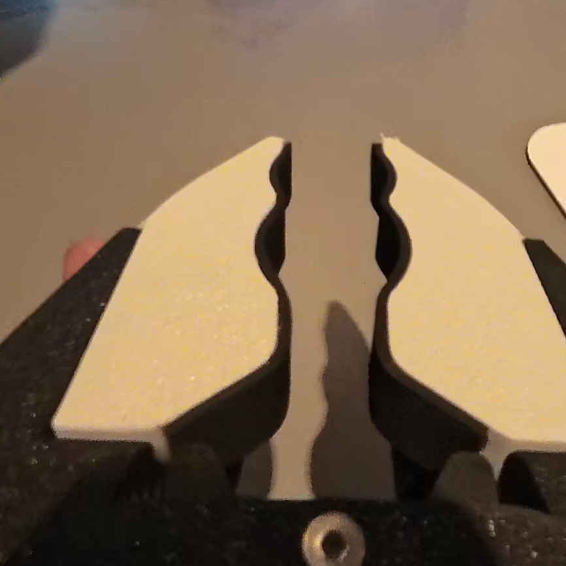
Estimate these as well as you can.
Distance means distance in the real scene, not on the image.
Measured point to point, the point at (177, 414) and the point at (161, 351) are 1.1 centimeters apart.
The distance from the camera to the point at (225, 521) is 5.8 centimeters.
The point at (539, 508) has a depth from the camera of 6.2 centimeters.
The straight-line distance between the point at (63, 341) and the point at (225, 521) is 3.6 centimeters.
The front-to-back separation from the point at (177, 414) back to the point at (317, 104) is 26.7 centimeters.
The distance between the camera and the point at (63, 341) comes out to 8.0 centimeters.
